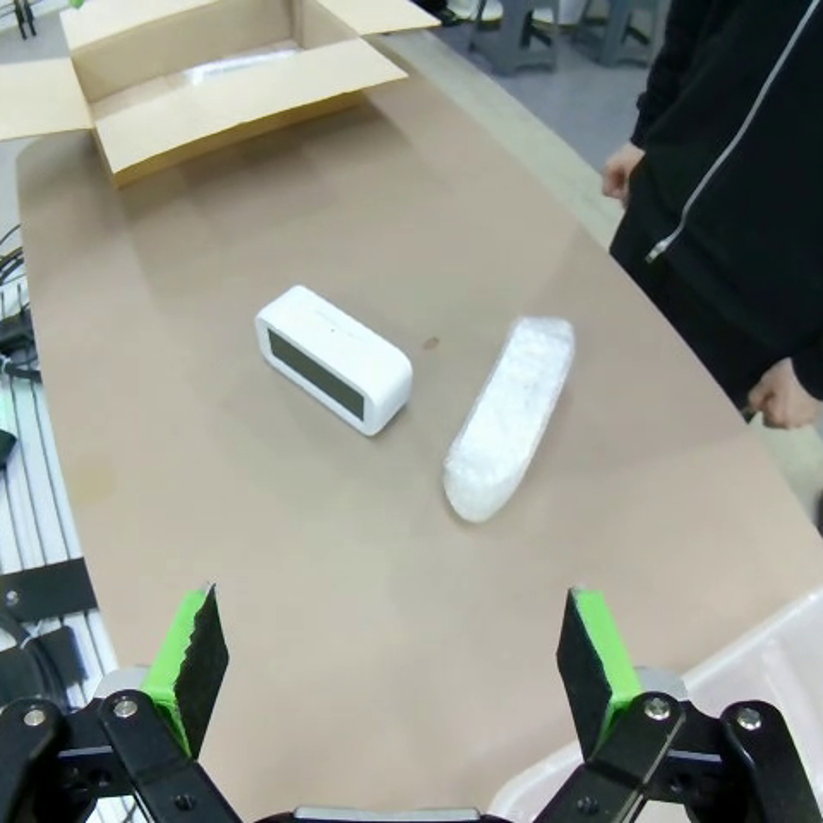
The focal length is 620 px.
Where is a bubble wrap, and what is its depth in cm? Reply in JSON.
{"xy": [498, 441], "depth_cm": 43.3}
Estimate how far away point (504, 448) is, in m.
0.431
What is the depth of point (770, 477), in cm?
49.6
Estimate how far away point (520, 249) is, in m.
0.631
